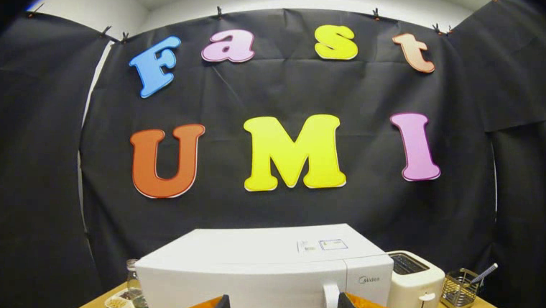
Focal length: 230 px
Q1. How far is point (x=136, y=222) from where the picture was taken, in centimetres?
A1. About 69.9 cm.

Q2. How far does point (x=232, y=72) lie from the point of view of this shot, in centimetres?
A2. About 86.4 cm.

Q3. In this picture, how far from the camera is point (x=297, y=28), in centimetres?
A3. About 90.4 cm.

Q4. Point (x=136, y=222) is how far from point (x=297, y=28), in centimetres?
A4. About 111.1 cm.

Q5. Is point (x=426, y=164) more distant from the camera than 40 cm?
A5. Yes.

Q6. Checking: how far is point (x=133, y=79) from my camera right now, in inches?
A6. About 33.2 in.

